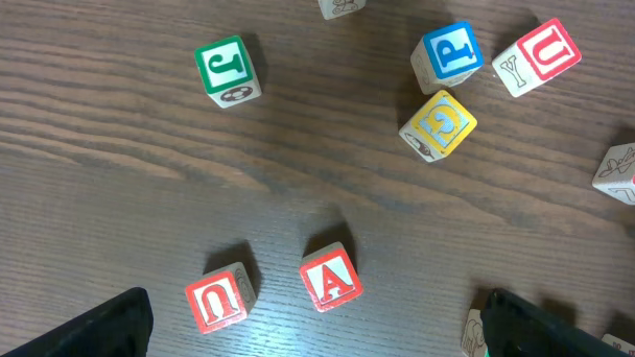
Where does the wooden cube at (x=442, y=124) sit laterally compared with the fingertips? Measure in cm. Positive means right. +7.6
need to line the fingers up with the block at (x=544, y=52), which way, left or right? right
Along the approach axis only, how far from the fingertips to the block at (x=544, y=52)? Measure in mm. 146
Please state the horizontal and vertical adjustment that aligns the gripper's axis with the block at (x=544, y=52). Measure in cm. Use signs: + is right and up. (+13.8, +5.7)
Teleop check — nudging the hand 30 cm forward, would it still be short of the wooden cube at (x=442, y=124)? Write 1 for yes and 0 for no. 0
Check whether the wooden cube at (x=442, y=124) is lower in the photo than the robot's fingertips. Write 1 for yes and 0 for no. 0
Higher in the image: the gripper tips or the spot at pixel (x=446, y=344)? the gripper tips
